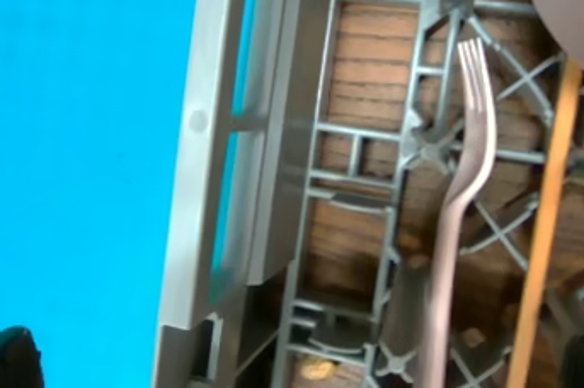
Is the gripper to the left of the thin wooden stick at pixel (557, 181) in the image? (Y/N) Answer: Y
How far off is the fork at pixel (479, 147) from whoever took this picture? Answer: The fork at pixel (479, 147) sits about 181 millimeters away.
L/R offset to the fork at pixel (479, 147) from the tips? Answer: Something like 58 millimeters right.
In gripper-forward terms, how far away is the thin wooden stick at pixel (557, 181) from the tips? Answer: About 94 millimeters.
